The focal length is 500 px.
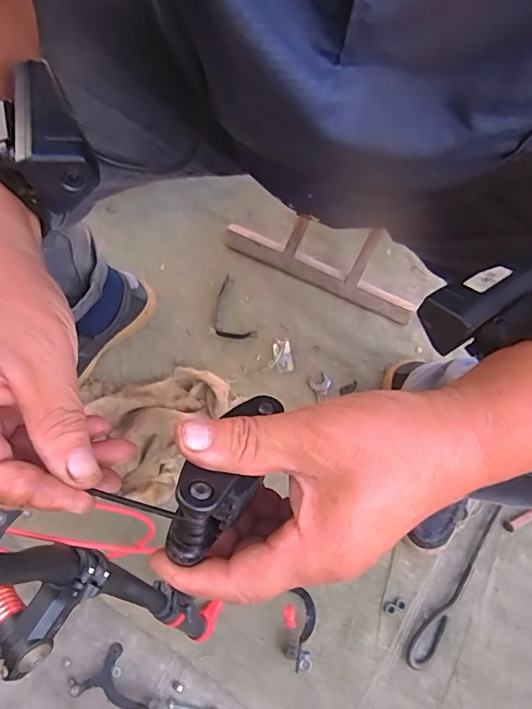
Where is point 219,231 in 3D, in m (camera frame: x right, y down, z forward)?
(-0.081, -0.201, 0.856)

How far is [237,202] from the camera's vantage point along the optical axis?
2.882 feet

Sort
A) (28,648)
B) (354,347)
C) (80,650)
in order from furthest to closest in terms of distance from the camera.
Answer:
(354,347) > (80,650) > (28,648)

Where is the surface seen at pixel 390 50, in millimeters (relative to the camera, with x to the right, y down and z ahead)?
(50, -122, 221)

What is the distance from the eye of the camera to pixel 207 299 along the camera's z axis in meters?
0.81

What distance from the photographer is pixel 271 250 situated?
809 mm

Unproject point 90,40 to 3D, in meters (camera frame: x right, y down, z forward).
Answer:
(-0.123, -0.216, 0.364)

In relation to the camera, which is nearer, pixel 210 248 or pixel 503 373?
pixel 503 373

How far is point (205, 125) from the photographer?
418 millimetres

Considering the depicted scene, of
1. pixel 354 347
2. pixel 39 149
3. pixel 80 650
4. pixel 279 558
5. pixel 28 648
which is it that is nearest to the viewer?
pixel 279 558

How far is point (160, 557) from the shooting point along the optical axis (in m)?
0.21

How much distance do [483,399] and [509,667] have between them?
24.30 inches

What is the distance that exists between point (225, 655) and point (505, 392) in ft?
1.86

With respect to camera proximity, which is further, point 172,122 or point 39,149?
point 172,122

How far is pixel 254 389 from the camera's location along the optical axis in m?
0.75

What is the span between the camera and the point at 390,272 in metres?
0.85

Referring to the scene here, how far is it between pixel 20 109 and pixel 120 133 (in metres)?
0.15

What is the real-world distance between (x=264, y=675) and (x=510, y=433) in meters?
0.56

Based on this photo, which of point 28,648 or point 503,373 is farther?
point 28,648

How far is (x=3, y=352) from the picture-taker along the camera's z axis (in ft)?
0.65

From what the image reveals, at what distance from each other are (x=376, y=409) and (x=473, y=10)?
0.15 meters

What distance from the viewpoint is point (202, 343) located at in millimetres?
769

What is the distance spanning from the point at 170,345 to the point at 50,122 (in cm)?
53.8
